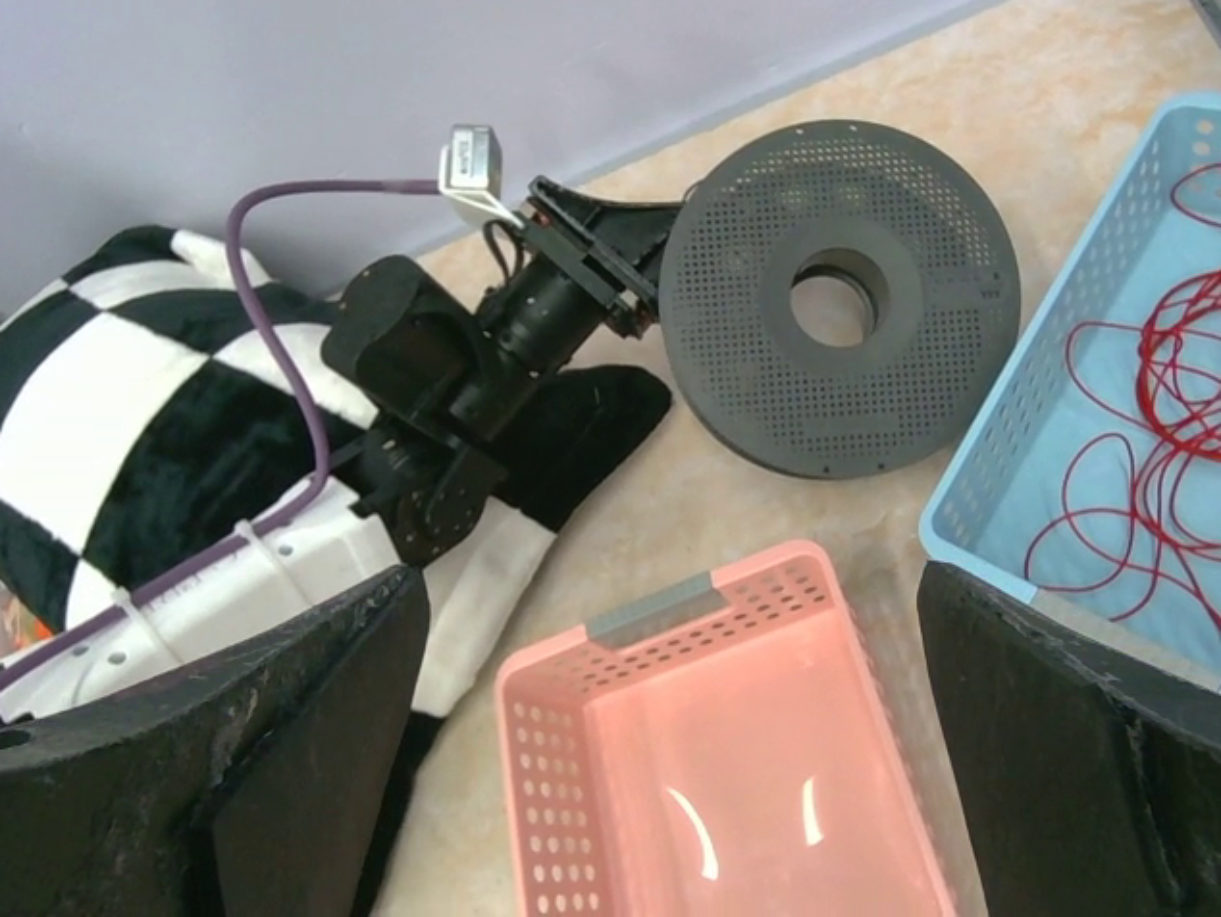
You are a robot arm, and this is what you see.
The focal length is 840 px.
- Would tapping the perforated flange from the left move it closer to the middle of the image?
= no
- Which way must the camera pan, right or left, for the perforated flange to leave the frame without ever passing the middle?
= left
